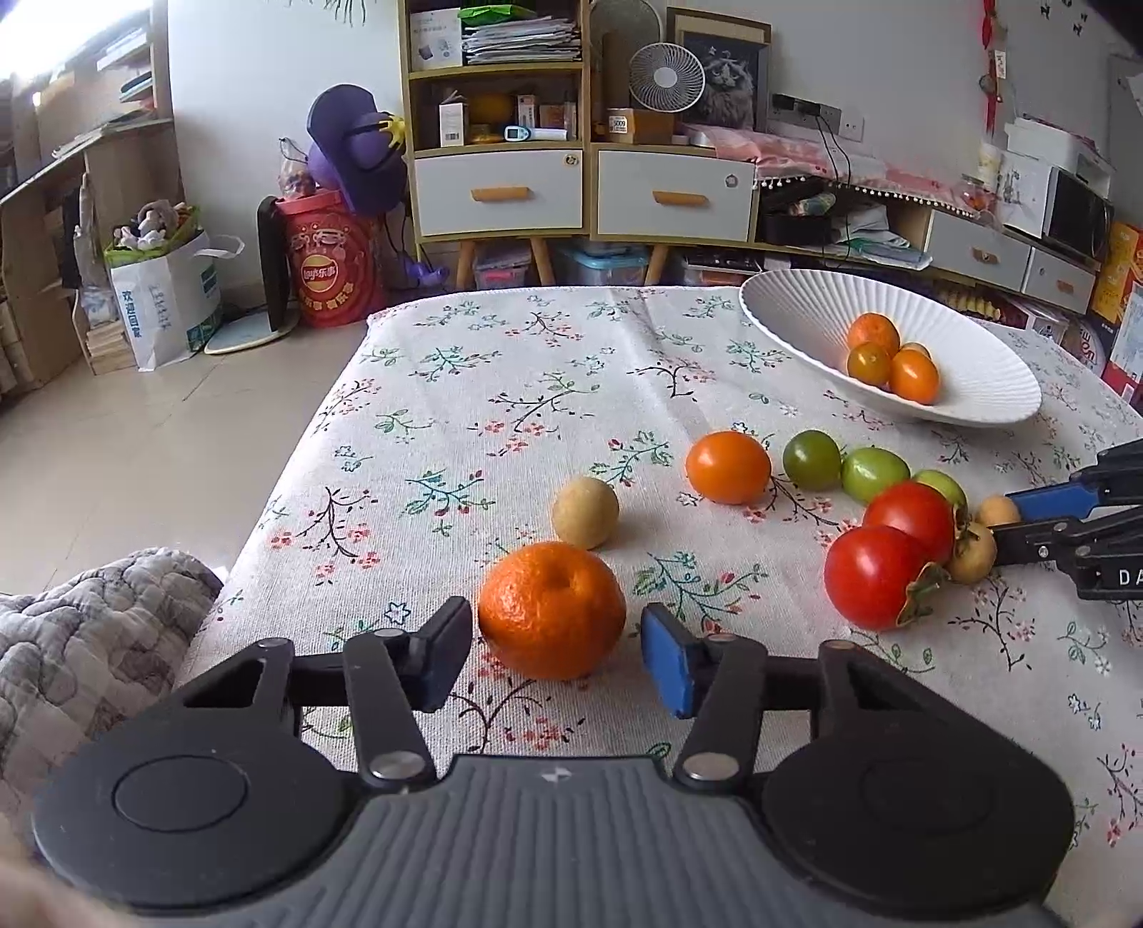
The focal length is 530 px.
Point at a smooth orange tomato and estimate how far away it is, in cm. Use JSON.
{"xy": [728, 465], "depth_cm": 20.5}
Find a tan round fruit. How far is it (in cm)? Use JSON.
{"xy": [585, 510], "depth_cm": 19.2}
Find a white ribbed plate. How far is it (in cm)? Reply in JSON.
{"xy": [807, 310], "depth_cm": 32.7}
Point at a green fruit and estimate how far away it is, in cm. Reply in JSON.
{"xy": [811, 459], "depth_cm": 21.4}
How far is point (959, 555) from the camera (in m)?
0.167
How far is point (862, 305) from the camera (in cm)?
33.7
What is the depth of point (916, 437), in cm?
24.8
